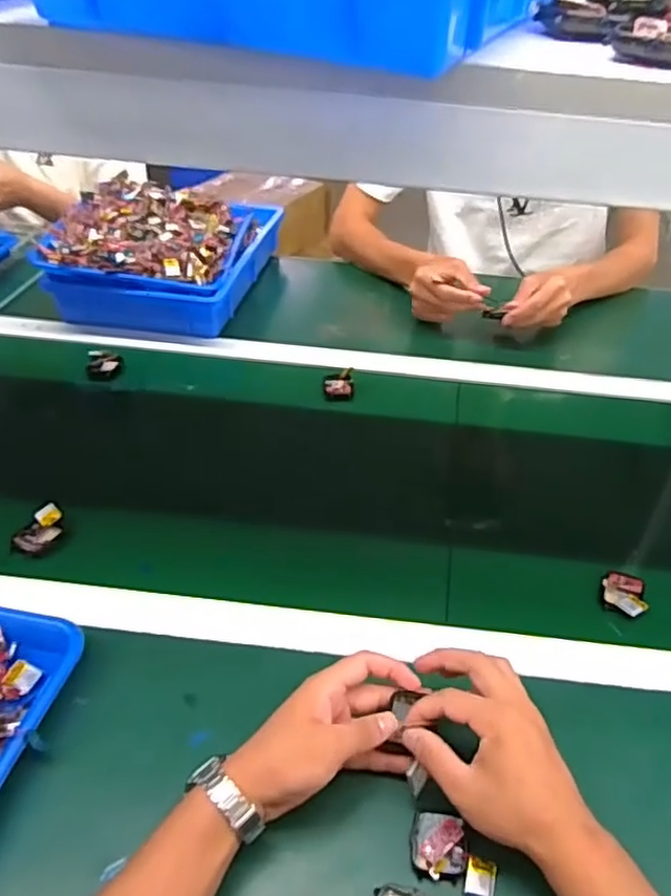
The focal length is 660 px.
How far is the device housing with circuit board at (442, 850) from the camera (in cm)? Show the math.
Edge pixels: (436, 812), (436, 881)
Physical size: about 4.7 cm
Size in pixels = 881 - 812 = 69 px
Distance from the camera = focal length * physical size / size in pixels = 660 * 4.7 / 69 = 45.0 cm
